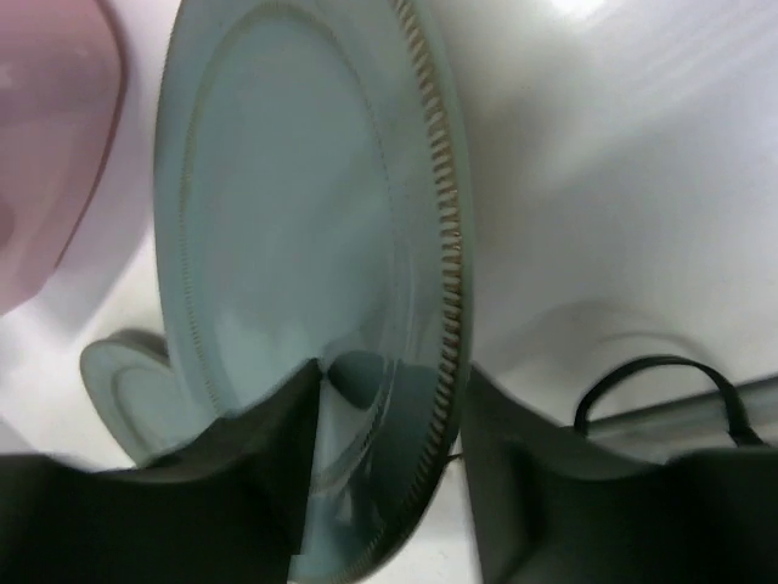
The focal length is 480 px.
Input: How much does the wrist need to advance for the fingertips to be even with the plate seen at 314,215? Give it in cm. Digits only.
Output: 4.4
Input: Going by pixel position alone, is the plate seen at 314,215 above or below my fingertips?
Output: above
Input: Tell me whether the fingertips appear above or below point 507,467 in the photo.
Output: above
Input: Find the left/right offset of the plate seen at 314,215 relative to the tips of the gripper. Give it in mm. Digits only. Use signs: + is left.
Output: +25
